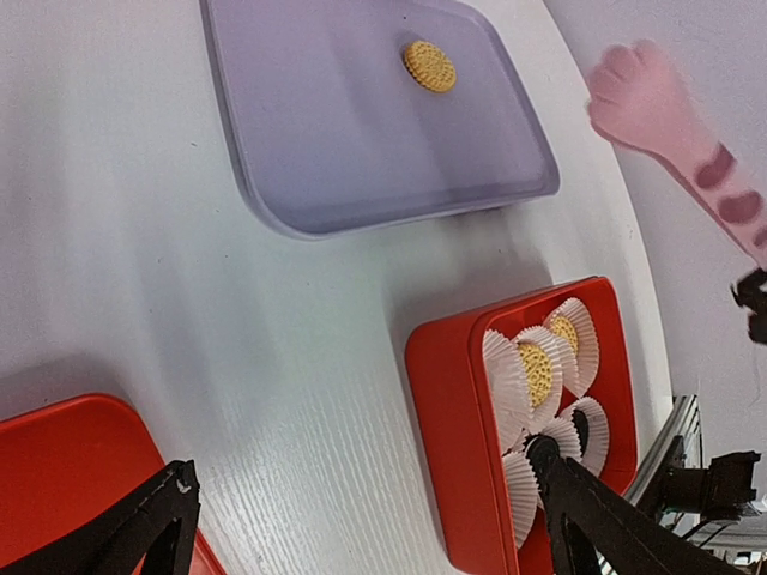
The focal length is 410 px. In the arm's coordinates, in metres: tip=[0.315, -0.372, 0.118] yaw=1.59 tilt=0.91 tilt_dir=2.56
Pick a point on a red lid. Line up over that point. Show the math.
Red lid: pixel (61, 479)
Where the gripper would land: (240, 439)
Gap right in the image ≈ -0.086 m
Gap up in the image ≈ -0.023 m
Image right, in the arm's axes = (cos(yaw), sin(yaw)) = (cos(1.59), sin(1.59)) = (-0.019, 1.000)
Image up, in the arm's axes = (-sin(yaw), cos(yaw)) = (-1.000, -0.019)
Move = gap right × image right + gap up × image up = -0.086 × (-0.019, 1.000) + (-0.023) × (-1.000, -0.019) = (0.025, -0.086) m
Target = tip + move = (0.315, -0.372) + (0.025, -0.086) = (0.340, -0.458) m
Distance to move = √(0.025² + (-0.086)²) = 0.090 m
Lined up before moving (within 0.02 m)? 0.090 ≥ 0.02, so no
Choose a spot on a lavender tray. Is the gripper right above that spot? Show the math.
Lavender tray: pixel (334, 132)
Where the gripper would land: (240, 439)
Gap right in the image ≈ 0.041 m
Gap up in the image ≈ 0.178 m
Image right, in the arm's axes = (cos(yaw), sin(yaw)) = (cos(1.59), sin(1.59)) = (-0.019, 1.000)
Image up, in the arm's axes = (-sin(yaw), cos(yaw)) = (-1.000, -0.019)
Move = gap right × image right + gap up × image up = 0.041 × (-0.019, 1.000) + 0.178 × (-1.000, -0.019) = (-0.179, 0.038) m
Target = tip + move = (0.315, -0.372) + (-0.179, 0.038) = (0.136, -0.334) m
Distance to move = √((-0.179)² + 0.038²) = 0.183 m
Lined up (within 0.02 m)? 0.183 ≥ 0.02, so no
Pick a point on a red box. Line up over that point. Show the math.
Red box: pixel (448, 409)
Where the gripper would land: (240, 439)
Gap right in the image ≈ 0.104 m
Gap up in the image ≈ 0.015 m
Image right, in the arm's axes = (cos(yaw), sin(yaw)) = (cos(1.59), sin(1.59)) = (-0.019, 1.000)
Image up, in the arm's axes = (-sin(yaw), cos(yaw)) = (-1.000, -0.019)
Move = gap right × image right + gap up × image up = 0.104 × (-0.019, 1.000) + 0.015 × (-1.000, -0.019) = (-0.017, 0.104) m
Target = tip + move = (0.315, -0.372) + (-0.017, 0.104) = (0.298, -0.268) m
Distance to move = √((-0.017)² + 0.104²) = 0.105 m
Lined up before moving (within 0.02 m)? 0.105 ≥ 0.02, so no
